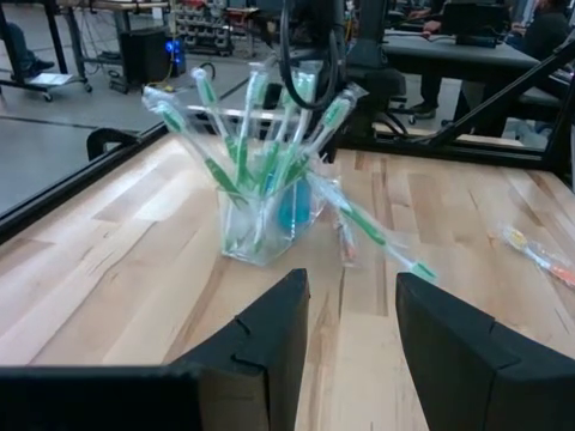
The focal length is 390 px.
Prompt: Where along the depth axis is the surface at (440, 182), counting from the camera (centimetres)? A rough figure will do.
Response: 52 centimetres

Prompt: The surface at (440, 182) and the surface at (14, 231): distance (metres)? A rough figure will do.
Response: 0.49 metres

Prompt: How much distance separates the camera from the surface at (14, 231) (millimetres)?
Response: 382 millimetres

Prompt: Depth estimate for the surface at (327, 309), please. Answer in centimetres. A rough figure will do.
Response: 30 centimetres

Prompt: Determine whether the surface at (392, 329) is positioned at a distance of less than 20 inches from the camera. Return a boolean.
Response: true

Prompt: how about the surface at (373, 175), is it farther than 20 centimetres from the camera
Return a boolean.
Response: true

